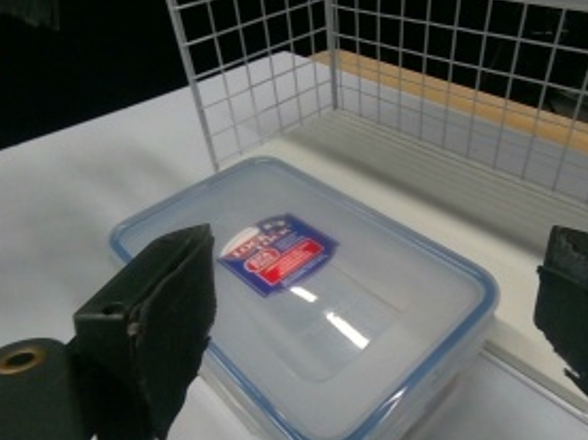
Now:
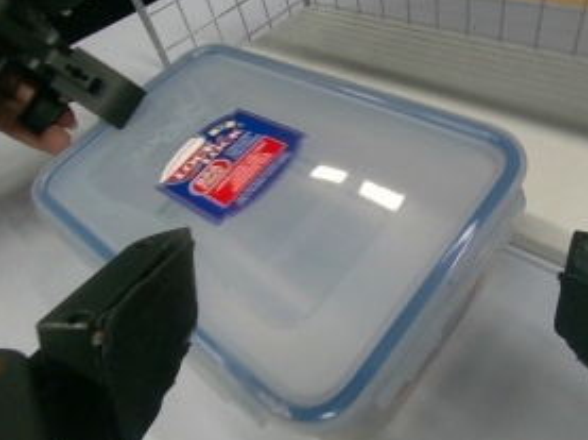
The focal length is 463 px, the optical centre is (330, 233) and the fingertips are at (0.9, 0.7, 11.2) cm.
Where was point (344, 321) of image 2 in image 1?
[353, 388]
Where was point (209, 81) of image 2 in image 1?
[265, 185]
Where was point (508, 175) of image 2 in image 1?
[486, 303]
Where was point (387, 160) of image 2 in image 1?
[399, 275]
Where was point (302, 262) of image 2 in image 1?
[329, 338]
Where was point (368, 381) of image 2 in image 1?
[367, 432]
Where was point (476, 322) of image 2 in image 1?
[450, 409]
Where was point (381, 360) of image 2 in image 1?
[379, 418]
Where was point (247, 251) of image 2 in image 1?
[287, 322]
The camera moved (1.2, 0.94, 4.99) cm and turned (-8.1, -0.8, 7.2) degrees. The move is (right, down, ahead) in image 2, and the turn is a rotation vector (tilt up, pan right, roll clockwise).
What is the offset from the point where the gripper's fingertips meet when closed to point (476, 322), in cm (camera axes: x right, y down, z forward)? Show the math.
In image 1: (450, 409)
Lens distortion: small
Corrected for the turn = (450, 409) rotated by (8.1, 0.8, -7.2) degrees = (468, 322)
Disparity in x = 468 - 476 = -8 px, too small to triangulate
Estimated depth ≈ 20.2 cm
Right of the camera = (x - centre x) * depth / focal length = (476 - 330) * 20.2 / 463 = 6.4 cm
Down from the camera = (y - centre y) * depth / focal length = (322 - 233) * 20.2 / 463 = 3.9 cm
From the fingertips = (right, down, depth) - fingertips = (6.4, 3.9, 20.2) - (0.9, 0.7, 11.2) = (5.5, 3.2, 9.0) cm
Between the fingers? no
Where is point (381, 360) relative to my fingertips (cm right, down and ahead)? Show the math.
In image 1: (379, 418)
Lens distortion: small, but the shift is too small to rely on once the turn is undone
Estimated depth ≈ 12.8 cm
Right of the camera = (x - centre x) * depth / focal length = (381 - 330) * 12.8 / 463 = 1.4 cm
Down from the camera = (y - centre y) * depth / focal length = (360 - 233) * 12.8 / 463 = 3.5 cm
From the fingertips = (right, down, depth) - fingertips = (1.4, 3.5, 12.8) - (0.9, 0.7, 11.2) = (0.5, 2.8, 1.6) cm
Between the fingers? no
